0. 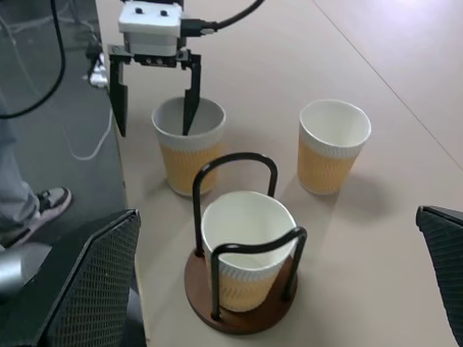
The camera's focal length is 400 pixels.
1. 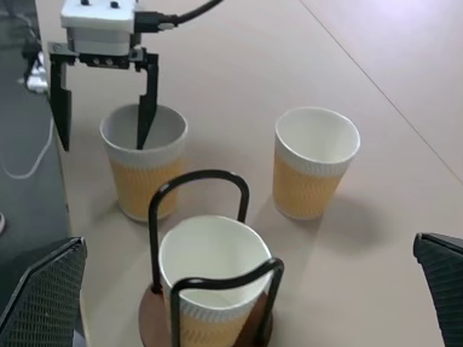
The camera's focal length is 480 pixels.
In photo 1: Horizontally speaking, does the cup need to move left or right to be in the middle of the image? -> Left.
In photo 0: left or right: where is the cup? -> Right.
